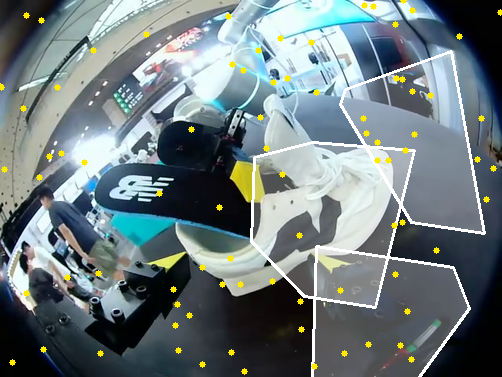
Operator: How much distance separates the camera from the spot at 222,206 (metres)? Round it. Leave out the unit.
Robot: 0.13
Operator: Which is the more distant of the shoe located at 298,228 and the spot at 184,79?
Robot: spot at 184,79
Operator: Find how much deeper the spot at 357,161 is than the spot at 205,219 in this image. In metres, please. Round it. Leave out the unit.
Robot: 0.03
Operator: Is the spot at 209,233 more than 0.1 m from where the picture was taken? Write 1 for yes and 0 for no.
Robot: 1
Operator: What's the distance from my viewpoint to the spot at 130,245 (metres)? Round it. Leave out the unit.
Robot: 2.79
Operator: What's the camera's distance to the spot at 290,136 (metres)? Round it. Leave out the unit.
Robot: 0.12
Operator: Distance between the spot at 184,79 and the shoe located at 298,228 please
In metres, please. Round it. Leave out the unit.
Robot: 7.44
